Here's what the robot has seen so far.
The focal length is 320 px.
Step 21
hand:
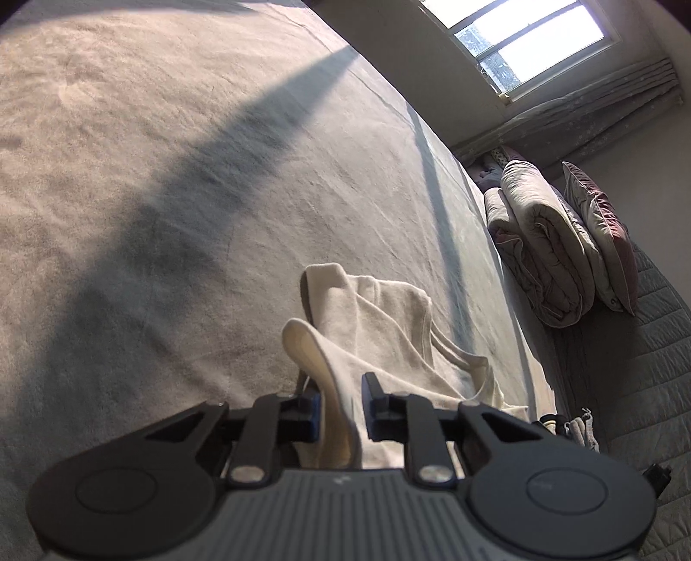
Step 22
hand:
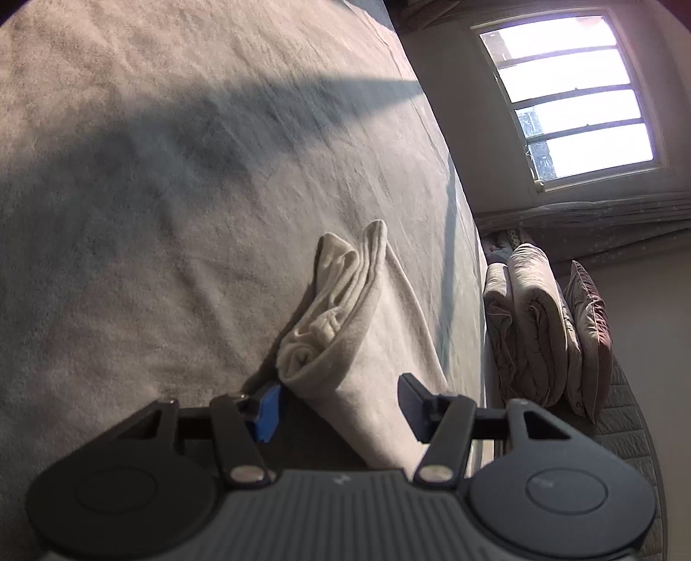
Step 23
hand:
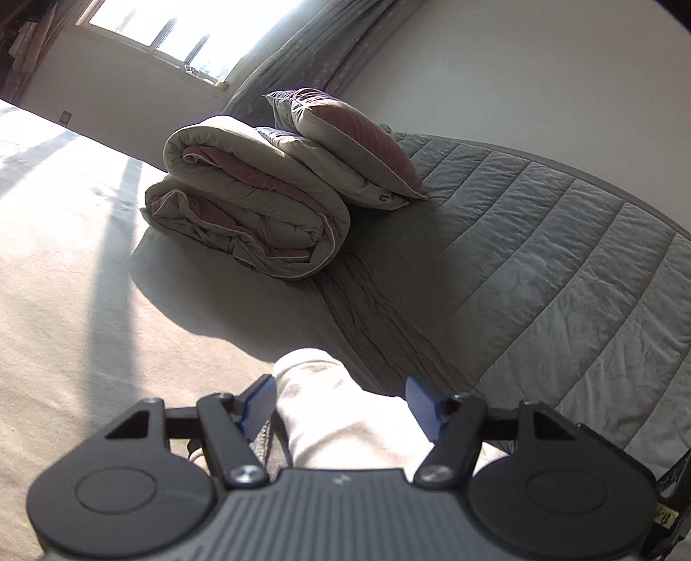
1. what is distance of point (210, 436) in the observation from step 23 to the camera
7.4 cm
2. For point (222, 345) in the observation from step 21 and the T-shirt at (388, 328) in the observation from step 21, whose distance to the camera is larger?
the T-shirt at (388, 328) in the observation from step 21
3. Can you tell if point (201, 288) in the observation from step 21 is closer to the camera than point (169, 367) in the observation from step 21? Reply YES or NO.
NO
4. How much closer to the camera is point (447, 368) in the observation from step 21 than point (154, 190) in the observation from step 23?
30.3 cm
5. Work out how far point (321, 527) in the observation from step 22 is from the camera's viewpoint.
4.6 cm
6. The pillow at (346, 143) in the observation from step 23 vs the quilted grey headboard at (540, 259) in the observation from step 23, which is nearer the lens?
the quilted grey headboard
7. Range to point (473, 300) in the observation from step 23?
59.5 cm
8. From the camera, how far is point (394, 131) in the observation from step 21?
64.9 cm
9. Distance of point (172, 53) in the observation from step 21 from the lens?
21.7 cm
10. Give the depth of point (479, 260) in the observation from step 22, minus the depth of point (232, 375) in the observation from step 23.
75.5 cm
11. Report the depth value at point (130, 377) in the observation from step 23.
27.1 cm
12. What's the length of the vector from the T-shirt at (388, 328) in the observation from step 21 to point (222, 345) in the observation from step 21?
13.1 cm
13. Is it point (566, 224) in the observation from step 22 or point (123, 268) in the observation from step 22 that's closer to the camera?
point (123, 268) in the observation from step 22
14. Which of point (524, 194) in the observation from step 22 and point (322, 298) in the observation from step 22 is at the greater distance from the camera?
point (524, 194) in the observation from step 22
